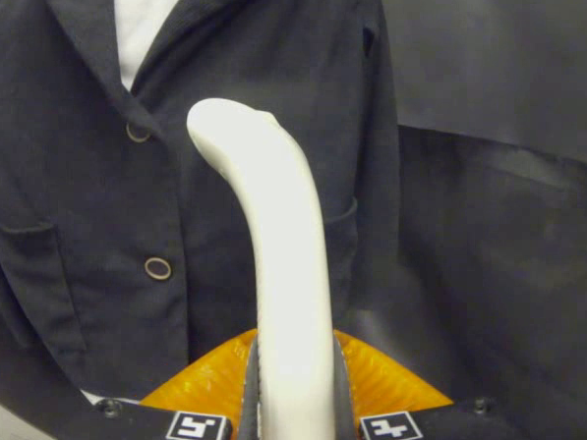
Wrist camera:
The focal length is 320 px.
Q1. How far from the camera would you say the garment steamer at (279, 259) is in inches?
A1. ~4.9 inches

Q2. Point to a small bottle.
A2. no small bottle in this image

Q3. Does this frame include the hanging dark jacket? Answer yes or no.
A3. yes

